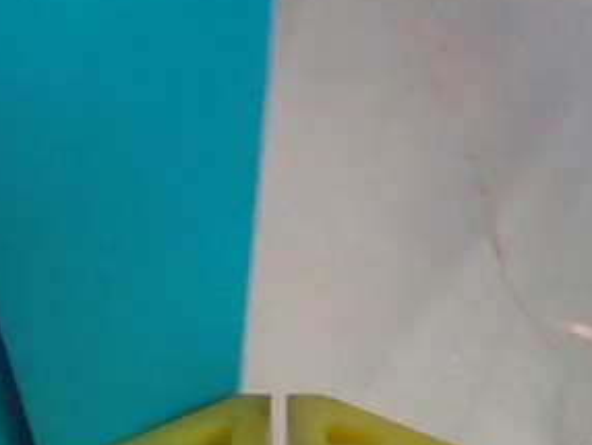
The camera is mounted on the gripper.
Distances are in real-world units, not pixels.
Point (69, 292) and point (160, 301): distance?
-> 10 mm
Point (7, 309) and point (137, 406): distance?
-> 18 mm
Point (276, 32) and point (294, 408): distance?
A) 121 mm
B) 26 mm
C) 43 mm
D) 73 mm
-> C
What's the distance to point (69, 292) from the camera position?
A) 46 mm
B) 20 mm
C) 30 mm
D) 71 mm
-> D
